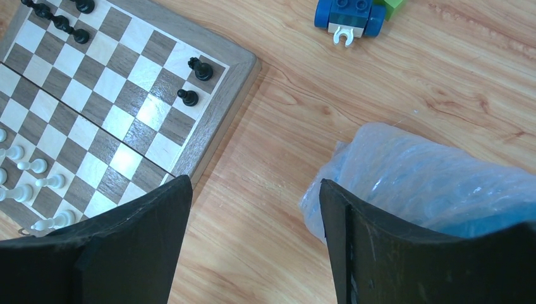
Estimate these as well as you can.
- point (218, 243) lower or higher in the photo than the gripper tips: lower
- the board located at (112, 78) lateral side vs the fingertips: left
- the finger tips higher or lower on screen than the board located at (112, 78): lower
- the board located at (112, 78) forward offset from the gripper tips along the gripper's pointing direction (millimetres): 160
